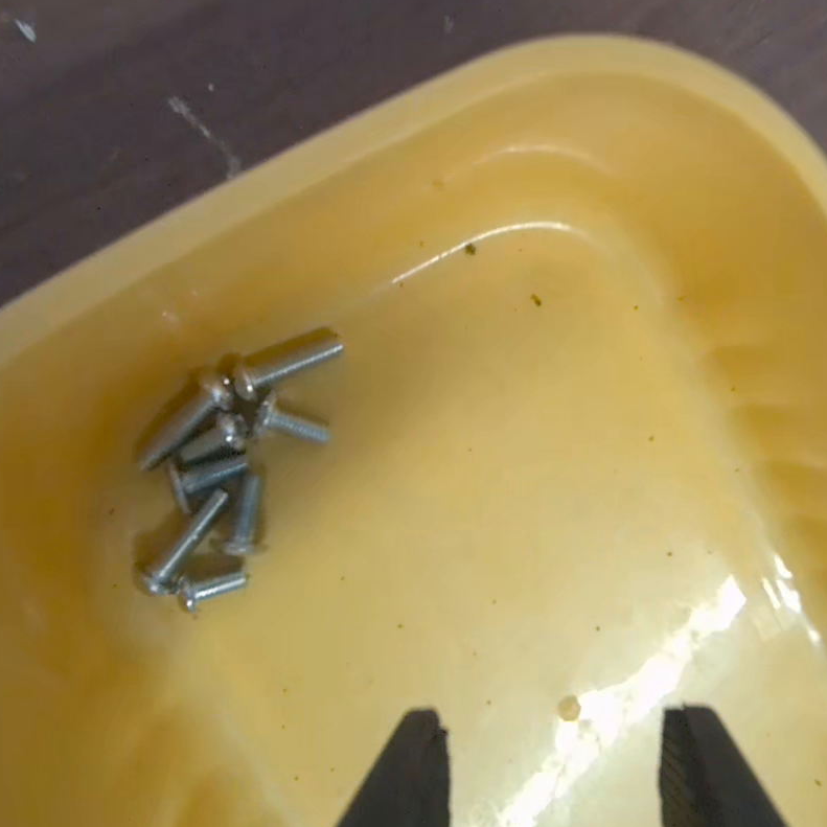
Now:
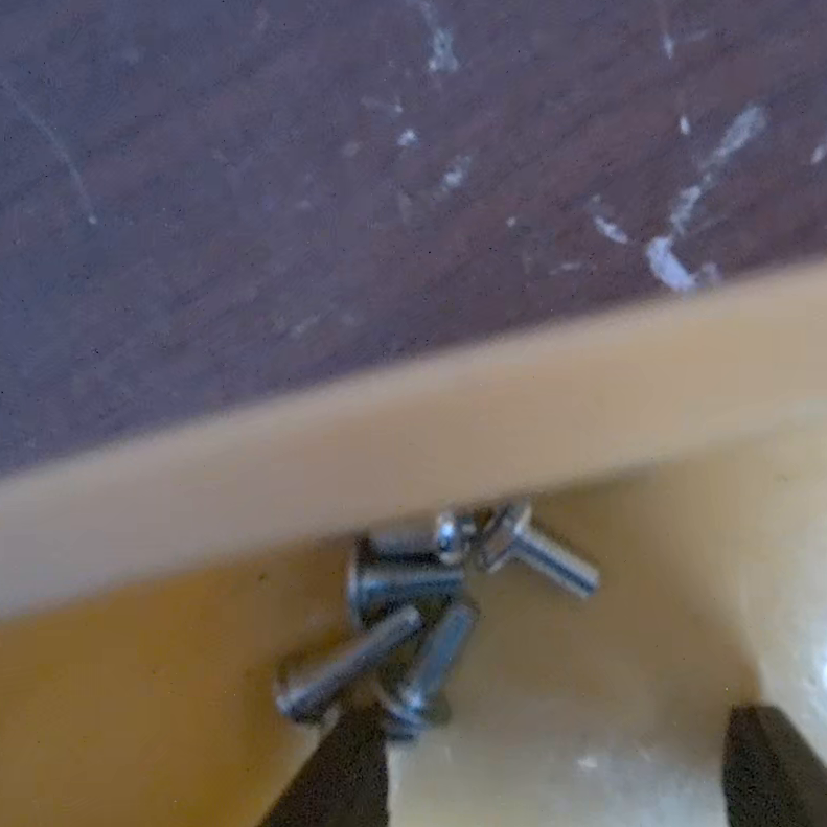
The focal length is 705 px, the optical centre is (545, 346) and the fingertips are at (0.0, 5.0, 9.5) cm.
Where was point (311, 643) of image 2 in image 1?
[167, 539]
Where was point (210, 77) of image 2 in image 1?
[78, 187]
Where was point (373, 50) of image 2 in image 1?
[190, 168]
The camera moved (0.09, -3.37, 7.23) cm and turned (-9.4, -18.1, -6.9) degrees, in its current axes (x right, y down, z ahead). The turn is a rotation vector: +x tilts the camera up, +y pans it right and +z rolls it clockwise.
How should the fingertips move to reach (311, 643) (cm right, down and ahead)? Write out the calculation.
Match in image 1: (167, 539)
Lens distortion: small
Without the rotation = (167, 539) rotated by (9.4, 18.1, 6.9) degrees = (414, 377)
Disparity in y = 377 − 643 = -266 px
Pixels from centre = 377 − 346 = 31 px
Depth = (focal length × move down − pixels from centre × move ahead) / disparity = (705 × (-3.37) − 31 × 7.23) / (-266) = (-2375.85 − 224.13) / (-266) = -2599.98 / (-266) = 9.8 cm
Right of the camera ≈ -3.3 cm
Down from the camera ≈ 3.9 cm
Offset = (right, down, depth) − fingertips = (-3.3, 3.9, 9.8) − (0.0, 5.0, 9.5) = (-3.3, -1.1, 0.3) cm
Between the fingers? maybe
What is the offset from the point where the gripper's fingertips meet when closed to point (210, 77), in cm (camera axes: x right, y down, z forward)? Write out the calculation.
Match in image 1: (78, 187)
Lens distortion: small
Without the rotation = (78, 187) rotated by (9.4, 18.1, 6.9) degrees = (361, 52)
Disparity in x = 361 − 210 = 151 px
Pixels from centre = 361 − 545 = -184 px
Depth = (focal length × move right − pixels from centre × move ahead) / disparity = (705 × 0.09 − (-184) × 7.23) / 151 = (63.45 − (-1330.32)) / 151 = 1393.77 / 151 = 9.2 cm
Right of the camera ≈ -4.4 cm
Down from the camera ≈ -3.3 cm
Offset = (right, down, depth) − fingertips = (-4.4, -3.3, 9.2) − (0.0, 5.0, 9.5) = (-4.4, -8.3, -0.3) cm
Between the fingers? no
